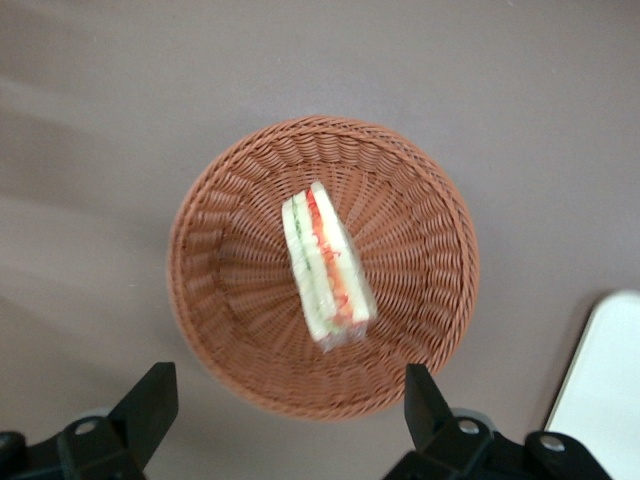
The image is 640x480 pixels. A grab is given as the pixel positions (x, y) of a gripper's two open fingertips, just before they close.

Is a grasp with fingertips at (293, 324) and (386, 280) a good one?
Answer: Yes

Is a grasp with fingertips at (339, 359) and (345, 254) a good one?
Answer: No

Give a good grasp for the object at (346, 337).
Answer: [[295, 311], [372, 264]]

